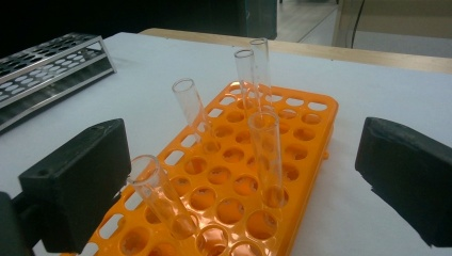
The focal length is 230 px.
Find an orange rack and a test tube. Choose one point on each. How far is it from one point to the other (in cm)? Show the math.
Orange rack: at (245, 228), depth: about 14.0 cm
Test tube: at (148, 178), depth: about 10.1 cm
Offset across the image: about 6.0 cm
Depth offset = 14.0 - 10.1 = 3.9 cm
Total distance = sqrt(offset across the image^2 + depth offset^2) = sqrt(6.0^2 + 3.9^2) = 7.2 cm
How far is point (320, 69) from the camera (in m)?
0.37
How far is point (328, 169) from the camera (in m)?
0.23
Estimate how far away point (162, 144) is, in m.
0.28
